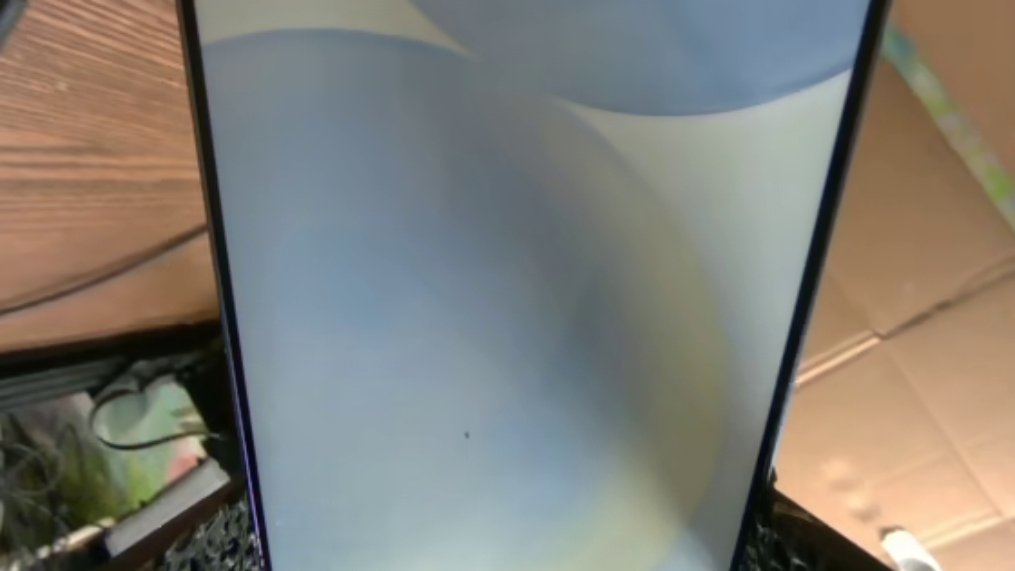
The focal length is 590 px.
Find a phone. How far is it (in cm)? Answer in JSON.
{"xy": [510, 285], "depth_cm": 7.4}
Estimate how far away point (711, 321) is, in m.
0.075
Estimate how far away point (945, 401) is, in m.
0.837
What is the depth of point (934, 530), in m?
0.858
